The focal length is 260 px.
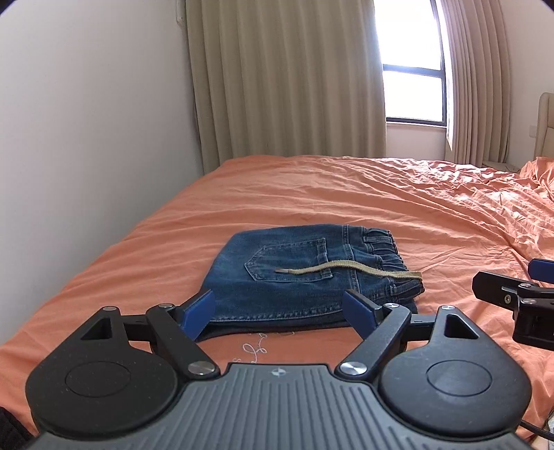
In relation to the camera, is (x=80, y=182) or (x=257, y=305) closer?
(x=257, y=305)

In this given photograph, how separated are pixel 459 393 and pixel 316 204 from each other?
0.684m

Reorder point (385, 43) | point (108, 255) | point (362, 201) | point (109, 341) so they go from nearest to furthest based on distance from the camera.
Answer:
1. point (109, 341)
2. point (108, 255)
3. point (362, 201)
4. point (385, 43)

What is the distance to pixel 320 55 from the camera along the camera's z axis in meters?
1.495

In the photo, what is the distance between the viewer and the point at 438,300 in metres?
0.361

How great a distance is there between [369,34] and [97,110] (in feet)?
5.783

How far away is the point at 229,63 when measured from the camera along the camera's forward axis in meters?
1.625

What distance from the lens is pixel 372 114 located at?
1616 mm

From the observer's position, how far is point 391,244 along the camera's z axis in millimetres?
441

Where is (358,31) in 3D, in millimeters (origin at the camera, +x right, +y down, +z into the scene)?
(560, -1396, 1342)

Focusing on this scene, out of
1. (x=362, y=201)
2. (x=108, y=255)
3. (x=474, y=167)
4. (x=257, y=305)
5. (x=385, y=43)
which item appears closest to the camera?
(x=257, y=305)

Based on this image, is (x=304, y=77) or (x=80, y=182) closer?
(x=80, y=182)

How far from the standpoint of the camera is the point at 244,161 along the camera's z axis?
1.231 m

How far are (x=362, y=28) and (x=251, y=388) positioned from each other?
2.013 meters

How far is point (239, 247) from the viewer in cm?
49.4

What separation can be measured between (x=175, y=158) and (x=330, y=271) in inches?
62.71

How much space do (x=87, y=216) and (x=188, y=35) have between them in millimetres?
1598

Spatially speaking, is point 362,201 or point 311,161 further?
point 311,161

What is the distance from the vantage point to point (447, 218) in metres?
0.591

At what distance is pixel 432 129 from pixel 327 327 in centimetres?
202.2

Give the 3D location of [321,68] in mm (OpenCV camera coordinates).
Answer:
(302, -1138, 1536)

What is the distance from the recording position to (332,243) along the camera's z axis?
1.543ft

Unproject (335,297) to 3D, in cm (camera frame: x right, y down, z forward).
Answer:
(7.6, 8.9, 33.3)
